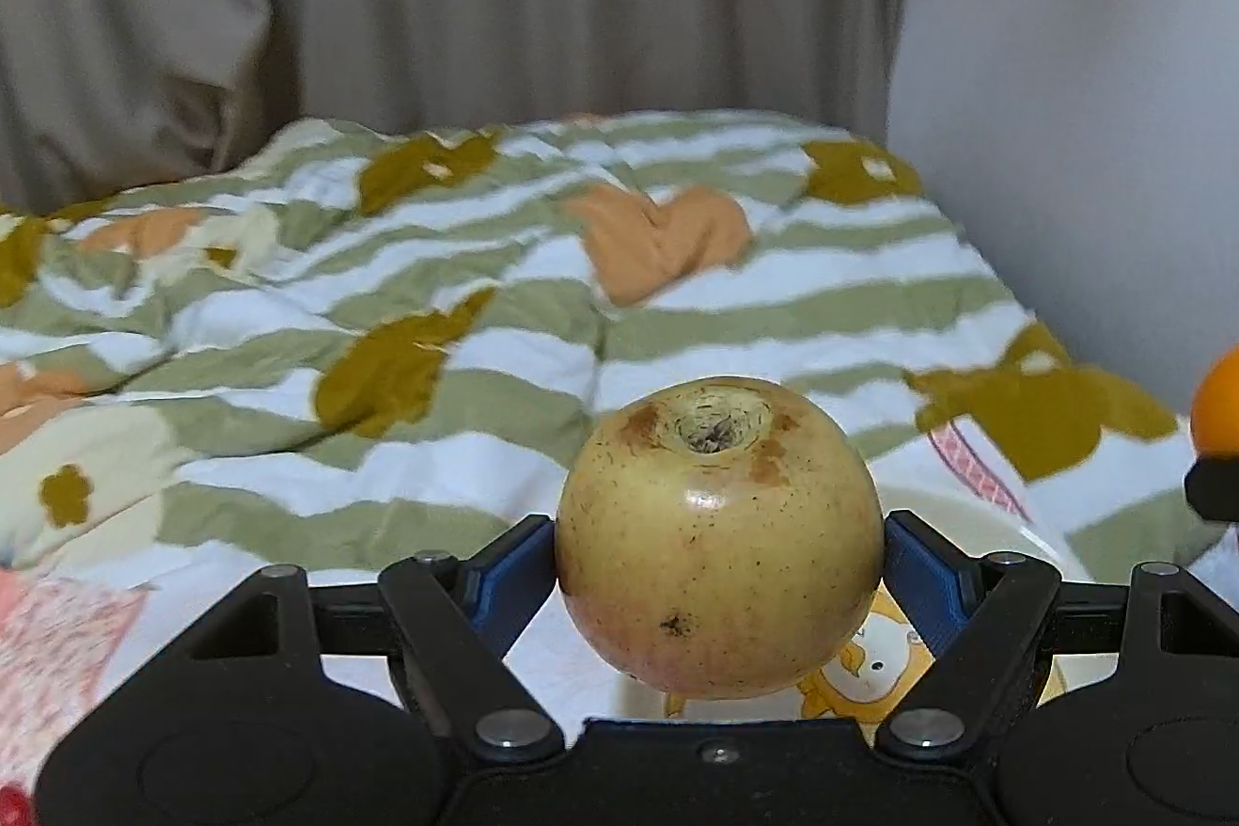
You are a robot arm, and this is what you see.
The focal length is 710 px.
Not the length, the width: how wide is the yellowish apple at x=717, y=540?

2.5 inches

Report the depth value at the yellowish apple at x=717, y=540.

4.6 inches

